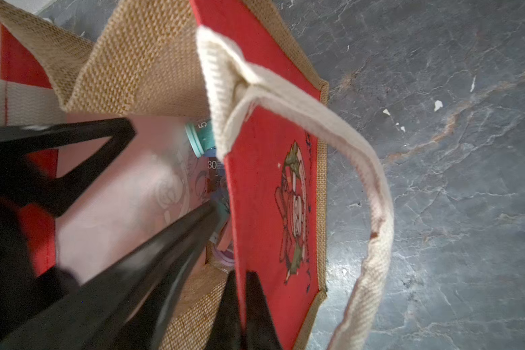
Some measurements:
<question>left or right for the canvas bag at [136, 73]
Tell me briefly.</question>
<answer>Left for the canvas bag at [136, 73].</answer>
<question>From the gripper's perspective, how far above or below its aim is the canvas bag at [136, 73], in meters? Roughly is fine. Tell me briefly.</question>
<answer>Looks like 0.07 meters up.</answer>
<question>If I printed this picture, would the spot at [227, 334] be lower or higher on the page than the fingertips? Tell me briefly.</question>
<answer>In the picture, the spot at [227, 334] appears lower than the fingertips.</answer>
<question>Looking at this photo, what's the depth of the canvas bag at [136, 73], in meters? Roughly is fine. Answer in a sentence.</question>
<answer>I'd say 0.10 meters.</answer>
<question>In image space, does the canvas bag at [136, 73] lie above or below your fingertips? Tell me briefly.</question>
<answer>The canvas bag at [136, 73] appears above the fingertips in the image.</answer>
